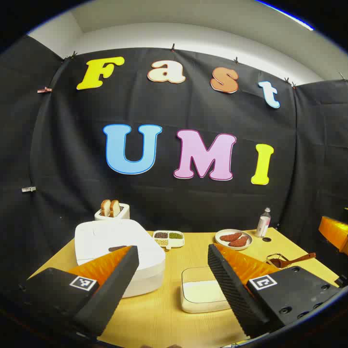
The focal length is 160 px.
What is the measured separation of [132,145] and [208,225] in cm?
70.0

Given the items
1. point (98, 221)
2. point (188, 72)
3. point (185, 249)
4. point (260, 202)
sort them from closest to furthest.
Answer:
point (98, 221)
point (185, 249)
point (188, 72)
point (260, 202)

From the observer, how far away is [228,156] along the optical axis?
856mm

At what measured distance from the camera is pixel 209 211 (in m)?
0.884

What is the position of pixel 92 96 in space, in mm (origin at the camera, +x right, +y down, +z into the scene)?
(-509, -566, 762)

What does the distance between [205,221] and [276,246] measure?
0.466 meters

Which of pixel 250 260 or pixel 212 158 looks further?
pixel 212 158

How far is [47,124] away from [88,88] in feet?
1.261

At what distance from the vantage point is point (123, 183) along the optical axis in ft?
2.730

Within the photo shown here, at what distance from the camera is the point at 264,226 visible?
0.687 meters

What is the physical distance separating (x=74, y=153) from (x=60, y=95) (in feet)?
1.668

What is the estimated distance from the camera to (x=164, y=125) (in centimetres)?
82.7

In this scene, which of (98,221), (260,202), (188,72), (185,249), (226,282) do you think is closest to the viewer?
(226,282)

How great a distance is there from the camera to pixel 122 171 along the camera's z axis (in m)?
0.825

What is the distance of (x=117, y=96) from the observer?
782 mm

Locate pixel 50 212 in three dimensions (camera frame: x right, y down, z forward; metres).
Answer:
(-0.788, 0.278, 0.720)

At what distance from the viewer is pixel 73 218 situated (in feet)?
2.607

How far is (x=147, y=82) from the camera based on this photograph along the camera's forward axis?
78.5cm

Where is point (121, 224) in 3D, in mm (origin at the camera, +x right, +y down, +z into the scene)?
(-181, 200, 492)

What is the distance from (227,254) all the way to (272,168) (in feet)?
3.250

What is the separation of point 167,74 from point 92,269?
3.442ft

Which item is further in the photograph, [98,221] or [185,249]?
[185,249]
